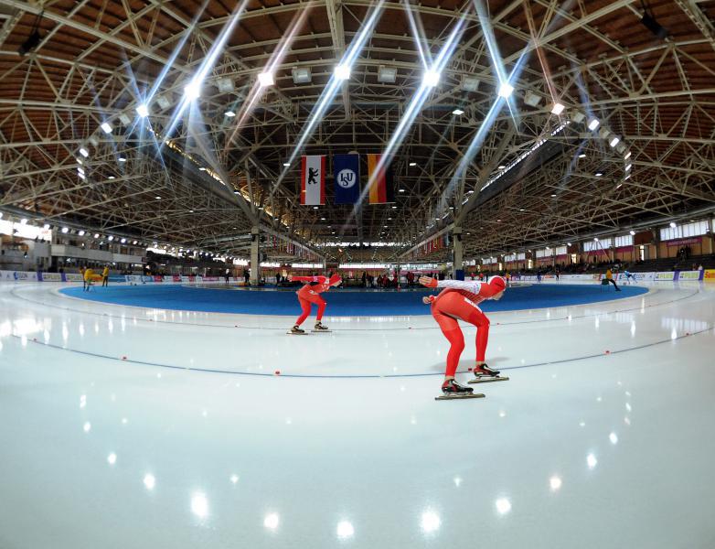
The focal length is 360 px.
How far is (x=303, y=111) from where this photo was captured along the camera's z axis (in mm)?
20500

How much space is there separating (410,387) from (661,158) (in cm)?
2815

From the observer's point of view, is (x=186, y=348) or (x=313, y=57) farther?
(x=313, y=57)

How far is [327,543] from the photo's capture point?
4.86 ft

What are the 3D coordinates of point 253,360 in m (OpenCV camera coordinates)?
(-1.42, 1.19, 4.96)

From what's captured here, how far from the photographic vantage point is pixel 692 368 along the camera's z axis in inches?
168

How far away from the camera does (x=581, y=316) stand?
9.67 m

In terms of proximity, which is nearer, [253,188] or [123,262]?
[253,188]

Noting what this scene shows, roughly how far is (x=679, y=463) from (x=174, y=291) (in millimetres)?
26160

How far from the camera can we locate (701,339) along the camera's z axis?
597 centimetres

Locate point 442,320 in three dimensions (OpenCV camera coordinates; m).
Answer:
(0.91, 0.50, 3.91)

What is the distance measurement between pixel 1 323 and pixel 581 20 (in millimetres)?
17331

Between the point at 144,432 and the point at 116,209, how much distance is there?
4346 centimetres

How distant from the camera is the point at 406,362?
487cm

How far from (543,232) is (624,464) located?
67408 millimetres

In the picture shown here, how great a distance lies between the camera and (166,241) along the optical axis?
5966 cm

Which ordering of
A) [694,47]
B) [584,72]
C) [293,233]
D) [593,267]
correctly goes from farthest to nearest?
[593,267], [293,233], [584,72], [694,47]

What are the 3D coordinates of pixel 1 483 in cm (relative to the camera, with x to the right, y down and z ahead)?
(-190, 112, 193)

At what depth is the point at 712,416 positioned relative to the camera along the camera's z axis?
9.37ft

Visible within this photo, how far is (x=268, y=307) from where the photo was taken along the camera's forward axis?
12922mm

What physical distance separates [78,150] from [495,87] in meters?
21.7

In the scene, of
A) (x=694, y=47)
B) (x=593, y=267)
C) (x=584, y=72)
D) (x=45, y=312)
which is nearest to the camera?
(x=45, y=312)
